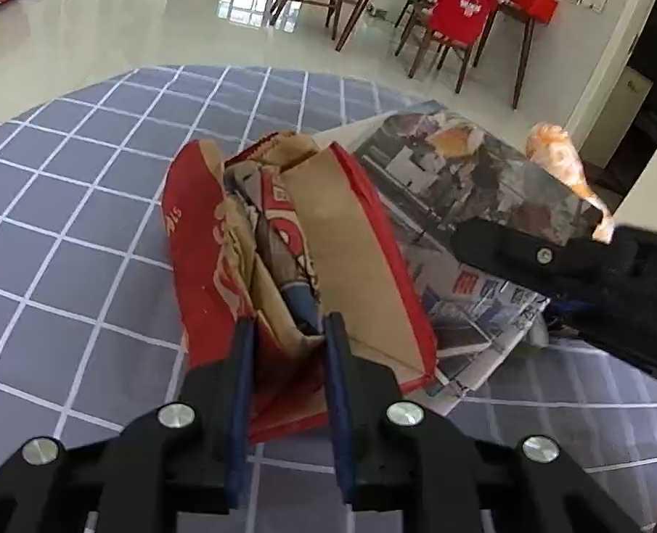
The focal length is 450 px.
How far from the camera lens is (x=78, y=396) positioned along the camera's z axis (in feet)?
0.428

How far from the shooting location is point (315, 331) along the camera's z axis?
0.396 feet

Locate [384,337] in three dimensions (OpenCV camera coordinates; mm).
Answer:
(17, 22, 133)

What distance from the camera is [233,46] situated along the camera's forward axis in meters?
2.164

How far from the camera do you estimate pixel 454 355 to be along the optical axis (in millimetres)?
147

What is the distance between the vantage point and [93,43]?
1770 millimetres

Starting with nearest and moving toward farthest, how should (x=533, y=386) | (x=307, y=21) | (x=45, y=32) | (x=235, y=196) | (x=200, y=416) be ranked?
1. (x=200, y=416)
2. (x=235, y=196)
3. (x=533, y=386)
4. (x=45, y=32)
5. (x=307, y=21)

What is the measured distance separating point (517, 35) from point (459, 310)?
349.0 cm

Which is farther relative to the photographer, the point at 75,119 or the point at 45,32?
the point at 45,32

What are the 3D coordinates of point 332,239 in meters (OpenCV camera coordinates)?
(0.001, -0.009, 0.147)

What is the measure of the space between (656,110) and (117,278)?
3.304 meters

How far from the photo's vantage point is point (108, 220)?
18.5cm

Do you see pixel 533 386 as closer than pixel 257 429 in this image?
No

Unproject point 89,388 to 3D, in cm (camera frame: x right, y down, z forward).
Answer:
(-8.1, 4.4, 13.4)

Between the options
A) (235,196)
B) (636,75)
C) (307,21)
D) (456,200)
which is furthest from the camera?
(307,21)

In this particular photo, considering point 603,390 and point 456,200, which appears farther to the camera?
point 603,390

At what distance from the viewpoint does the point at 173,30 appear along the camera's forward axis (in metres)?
2.122

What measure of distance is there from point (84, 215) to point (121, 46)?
214.2 cm

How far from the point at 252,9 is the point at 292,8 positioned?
0.390m

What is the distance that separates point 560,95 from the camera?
97.02 inches

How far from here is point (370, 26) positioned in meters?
3.312

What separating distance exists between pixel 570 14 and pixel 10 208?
3220 millimetres

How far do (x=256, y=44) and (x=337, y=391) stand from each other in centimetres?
256.5
